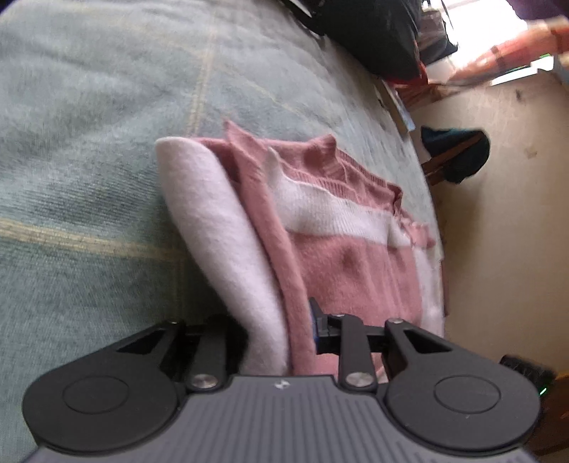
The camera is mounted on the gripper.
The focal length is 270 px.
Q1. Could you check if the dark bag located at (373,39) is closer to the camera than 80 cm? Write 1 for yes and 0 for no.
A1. 1

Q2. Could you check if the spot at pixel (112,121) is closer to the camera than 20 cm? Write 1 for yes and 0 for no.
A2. 1

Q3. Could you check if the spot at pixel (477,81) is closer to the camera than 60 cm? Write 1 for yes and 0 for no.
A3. 0

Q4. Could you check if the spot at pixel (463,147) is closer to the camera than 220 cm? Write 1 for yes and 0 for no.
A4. 1

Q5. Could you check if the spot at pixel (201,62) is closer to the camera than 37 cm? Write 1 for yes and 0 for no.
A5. 1

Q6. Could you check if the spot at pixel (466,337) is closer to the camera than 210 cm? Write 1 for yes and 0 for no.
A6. 1

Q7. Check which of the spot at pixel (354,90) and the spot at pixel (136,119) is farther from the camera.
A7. the spot at pixel (354,90)

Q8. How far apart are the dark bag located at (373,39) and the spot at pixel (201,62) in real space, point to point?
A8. 45.3 cm

